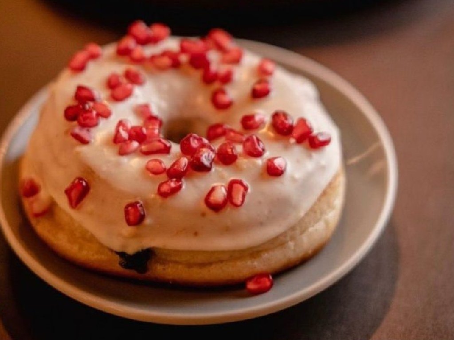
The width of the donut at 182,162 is 96 mm.
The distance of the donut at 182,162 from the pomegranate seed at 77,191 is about 32 mm.
